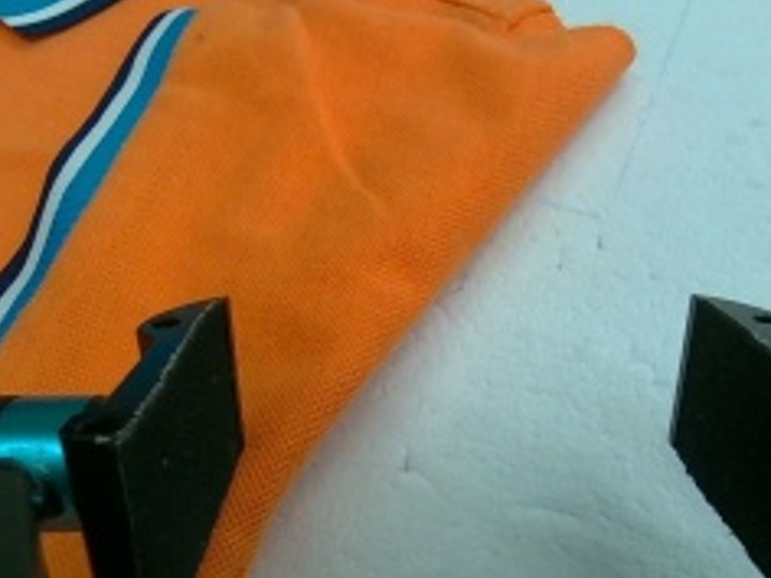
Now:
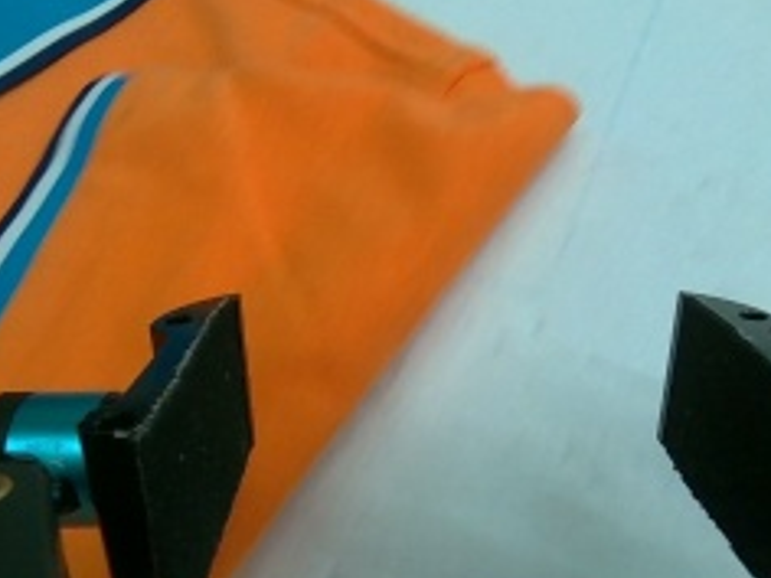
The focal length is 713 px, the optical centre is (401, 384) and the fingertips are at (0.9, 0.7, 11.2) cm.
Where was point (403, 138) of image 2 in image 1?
[469, 66]
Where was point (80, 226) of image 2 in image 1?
[156, 138]
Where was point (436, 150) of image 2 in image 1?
[501, 77]
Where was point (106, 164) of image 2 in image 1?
[180, 83]
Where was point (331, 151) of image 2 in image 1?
[400, 76]
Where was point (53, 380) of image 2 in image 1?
[133, 275]
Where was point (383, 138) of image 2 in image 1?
[450, 66]
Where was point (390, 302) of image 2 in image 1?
[465, 207]
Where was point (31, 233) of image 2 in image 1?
[108, 142]
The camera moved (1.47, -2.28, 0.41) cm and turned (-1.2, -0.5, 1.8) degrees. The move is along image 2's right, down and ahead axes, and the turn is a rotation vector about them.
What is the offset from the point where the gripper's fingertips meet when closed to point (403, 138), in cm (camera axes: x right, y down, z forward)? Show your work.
In image 1: (469, 66)
Lens distortion: small
With the camera's turn undone = (469, 66) rotated by (1.2, 0.5, -1.8) degrees = (466, 46)
Parallax in y = 46 - 138 = -92 px
Pixels from centre = 46 - 384 = -338 px
Depth = (focal length · move down - pixels from centre · move ahead) / parallax = (713 · (-2.28) - (-338) · 0.41) / (-92) = (-1625.64 - (-138.58)) / (-92) = -1487.06 / (-92) = 16.2 cm
Right of the camera = (x - centre x) · depth / focal length = (403 - 401) · 16.2 / 713 = 0.0 cm
Down from the camera = (y - centre y) · depth / focal length = (138 - 384) · 16.2 / 713 = -5.6 cm
From the fingertips = (right, down, depth) - fingertips = (0.0, -5.6, 16.2) - (0.9, 0.7, 11.2) = (-0.9, -6.3, 5.0) cm
Would closing now pinch that exact spot? no
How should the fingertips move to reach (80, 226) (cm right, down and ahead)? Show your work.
In image 1: (156, 138)
Lens distortion: small
With the camera's turn undone = (156, 138) rotated by (1.2, 0.5, -1.8) degrees = (153, 130)
Parallax in y = 130 - 226 = -96 px
Pixels from centre = 130 - 384 = -254 px
Depth = (focal length · move down - pixels from centre · move ahead) / parallax = (713 · (-2.28) - (-254) · 0.41) / (-96) = (-1625.64 - (-104.14)) / (-96) = -1521.5 / (-96) = 15.8 cm
Right of the camera = (x - centre x) · depth / focal length = (80 - 401) · 15.8 / 713 = -7.1 cm
Down from the camera = (y - centre y) · depth / focal length = (226 - 384) · 15.8 / 713 = -3.5 cm
From the fingertips = (right, down, depth) - fingertips = (-7.1, -3.5, 15.8) - (0.9, 0.7, 11.2) = (-8.0, -4.2, 4.6) cm
Would closing now pinch that exact spot? no
